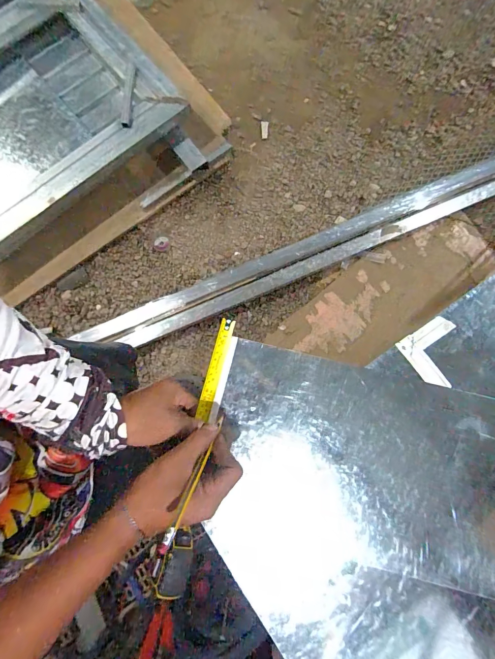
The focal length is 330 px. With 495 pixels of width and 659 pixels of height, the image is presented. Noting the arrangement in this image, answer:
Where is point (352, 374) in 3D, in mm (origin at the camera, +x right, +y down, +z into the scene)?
(141, 61, 447)

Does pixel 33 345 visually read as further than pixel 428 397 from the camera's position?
No

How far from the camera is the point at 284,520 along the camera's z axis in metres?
0.398

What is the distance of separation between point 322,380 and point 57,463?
371mm

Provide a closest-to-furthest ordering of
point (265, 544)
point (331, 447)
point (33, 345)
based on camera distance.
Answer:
point (33, 345)
point (265, 544)
point (331, 447)

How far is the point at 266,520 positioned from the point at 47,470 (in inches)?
11.36

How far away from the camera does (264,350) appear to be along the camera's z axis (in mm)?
453

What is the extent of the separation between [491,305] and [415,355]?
0.416 ft

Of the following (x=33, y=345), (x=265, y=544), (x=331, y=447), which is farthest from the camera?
(x=331, y=447)

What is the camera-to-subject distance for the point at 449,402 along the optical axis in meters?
0.428

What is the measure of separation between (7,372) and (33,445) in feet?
0.577

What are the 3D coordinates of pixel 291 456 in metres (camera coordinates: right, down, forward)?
(0.056, 0.162, 0.428)

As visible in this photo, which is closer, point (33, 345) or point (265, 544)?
point (33, 345)

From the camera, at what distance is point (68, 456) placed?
0.462 metres

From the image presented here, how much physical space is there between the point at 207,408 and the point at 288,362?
0.405 ft

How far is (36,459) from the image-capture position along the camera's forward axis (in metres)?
0.425

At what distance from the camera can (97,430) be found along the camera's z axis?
328mm

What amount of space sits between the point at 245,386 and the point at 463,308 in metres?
0.315

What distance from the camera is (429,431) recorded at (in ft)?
1.392

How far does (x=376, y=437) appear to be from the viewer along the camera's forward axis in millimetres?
429

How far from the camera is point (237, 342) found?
1.485ft

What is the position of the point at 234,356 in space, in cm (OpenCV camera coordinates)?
(-1.8, 3.7, 45.5)

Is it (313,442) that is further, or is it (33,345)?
(313,442)
